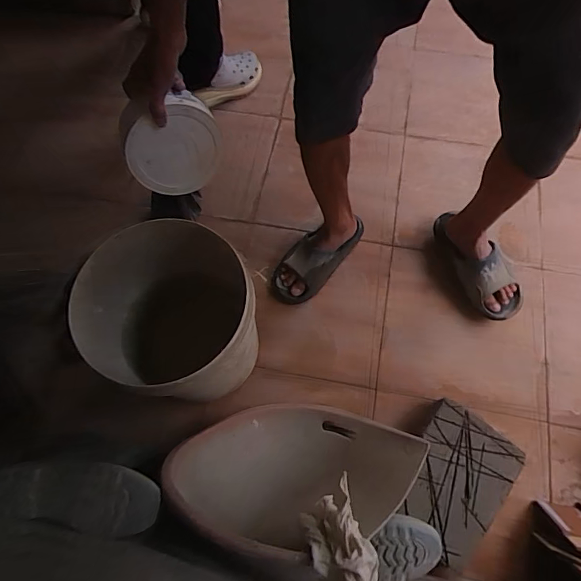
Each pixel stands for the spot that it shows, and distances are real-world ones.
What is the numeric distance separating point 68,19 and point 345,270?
1.31m

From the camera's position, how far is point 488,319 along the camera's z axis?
1.03 m

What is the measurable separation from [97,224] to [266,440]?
824 millimetres

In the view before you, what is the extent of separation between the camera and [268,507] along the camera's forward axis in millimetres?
788

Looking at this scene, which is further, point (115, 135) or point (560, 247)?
point (115, 135)

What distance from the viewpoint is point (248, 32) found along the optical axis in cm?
145.7

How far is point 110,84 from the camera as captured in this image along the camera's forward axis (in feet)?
4.83

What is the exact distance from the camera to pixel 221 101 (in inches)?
50.40

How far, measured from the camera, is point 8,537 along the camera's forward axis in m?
0.59

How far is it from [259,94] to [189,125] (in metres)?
0.73

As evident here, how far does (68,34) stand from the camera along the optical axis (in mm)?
1417

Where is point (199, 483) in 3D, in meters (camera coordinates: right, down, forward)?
(-0.169, 0.360, 0.777)

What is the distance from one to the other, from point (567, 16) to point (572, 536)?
0.88 m

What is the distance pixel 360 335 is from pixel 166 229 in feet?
1.79

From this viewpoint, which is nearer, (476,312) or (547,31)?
(547,31)

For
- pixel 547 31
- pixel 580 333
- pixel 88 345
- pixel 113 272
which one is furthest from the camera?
pixel 580 333

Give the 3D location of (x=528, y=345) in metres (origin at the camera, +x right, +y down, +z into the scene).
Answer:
(0.595, 0.138, 1.045)

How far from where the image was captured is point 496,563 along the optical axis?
2.810 ft

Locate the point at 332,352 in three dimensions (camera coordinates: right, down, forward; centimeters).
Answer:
(10.5, 15.6, 104.4)

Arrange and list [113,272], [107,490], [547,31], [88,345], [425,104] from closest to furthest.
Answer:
[547,31]
[107,490]
[88,345]
[113,272]
[425,104]

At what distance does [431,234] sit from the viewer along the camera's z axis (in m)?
1.16

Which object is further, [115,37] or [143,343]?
[115,37]

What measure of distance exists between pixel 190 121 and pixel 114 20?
47.64 inches
